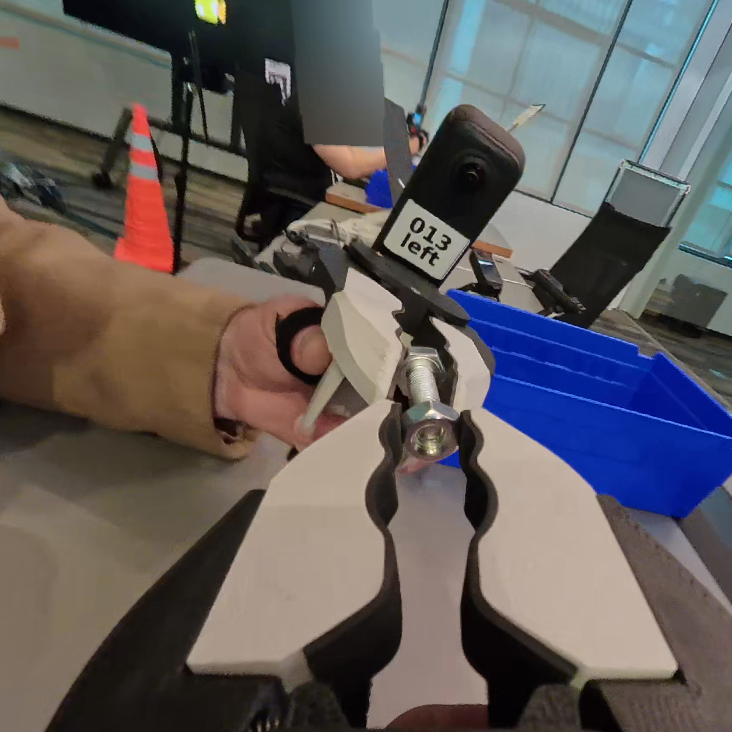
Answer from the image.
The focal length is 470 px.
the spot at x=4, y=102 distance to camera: 16.0 feet
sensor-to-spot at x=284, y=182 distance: 7.7 feet
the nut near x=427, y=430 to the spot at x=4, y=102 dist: 19.7 feet
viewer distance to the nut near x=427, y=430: 0.4 feet
